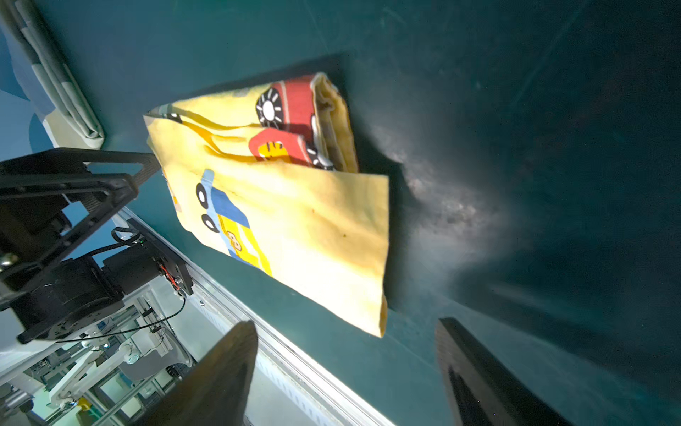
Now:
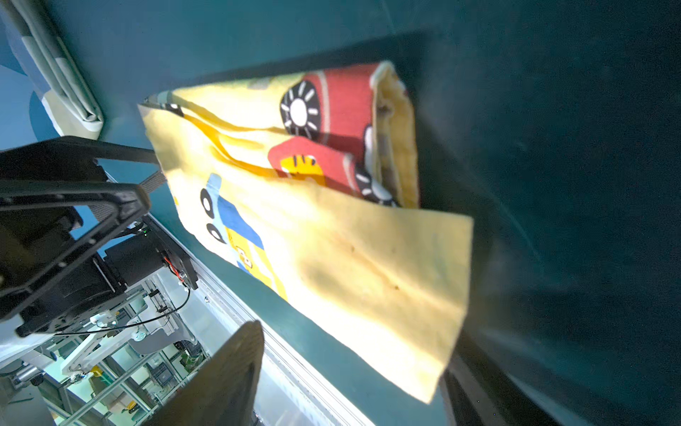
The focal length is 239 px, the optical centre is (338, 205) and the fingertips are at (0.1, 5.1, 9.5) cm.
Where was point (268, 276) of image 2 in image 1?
[254, 254]
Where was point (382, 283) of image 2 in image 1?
[334, 233]
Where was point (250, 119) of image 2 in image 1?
[235, 120]
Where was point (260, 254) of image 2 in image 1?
[247, 234]
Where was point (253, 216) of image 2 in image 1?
[239, 199]
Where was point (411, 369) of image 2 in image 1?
[362, 301]
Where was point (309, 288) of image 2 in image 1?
[286, 252]
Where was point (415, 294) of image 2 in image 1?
[355, 237]
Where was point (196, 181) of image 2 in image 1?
[192, 178]
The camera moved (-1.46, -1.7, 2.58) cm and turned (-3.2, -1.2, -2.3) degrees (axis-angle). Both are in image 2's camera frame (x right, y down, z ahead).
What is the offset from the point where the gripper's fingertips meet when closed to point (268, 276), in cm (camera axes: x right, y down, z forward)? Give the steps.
Match in image 1: (254, 254)
Lens distortion: small
With the camera's turn undone = (254, 254) rotated by (3.2, 1.2, 2.3) degrees = (259, 237)
Disparity in y = 237 - 276 = -39 px
Pixels from centre = 237 - 205 = 32 px
Depth = (focal length × move down - pixels from centre × move ahead) / disparity = (239 × (-1.7) - 32 × 2.58) / (-39) = (-406.3 - 82.56) / (-39) = -488.86 / (-39) = 12.5 cm
Right of the camera ≈ -3.7 cm
Down from the camera ≈ 3.4 cm
From the fingertips = (right, down, depth) - fingertips = (-3.7, 3.4, 12.5) - (0.1, 5.1, 9.5) = (-3.8, -1.7, 3.0) cm
Between the fingers? no
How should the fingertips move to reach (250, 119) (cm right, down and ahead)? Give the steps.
Match in image 1: (235, 120)
Lens distortion: small, but non-square pixels can throw off triangulation
Depth ≈ 9.0 cm
Right of the camera ≈ -3.4 cm
Down from the camera ≈ -3.0 cm
From the fingertips = (right, down, depth) - fingertips = (-3.4, -3.0, 9.0) - (0.1, 5.1, 9.5) = (-3.5, -8.1, -0.5) cm
Between the fingers? no
